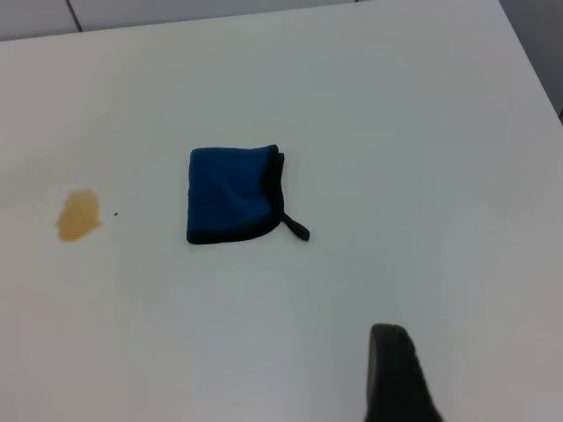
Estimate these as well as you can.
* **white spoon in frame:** No.
* **rag position in the image:** <234, 195>
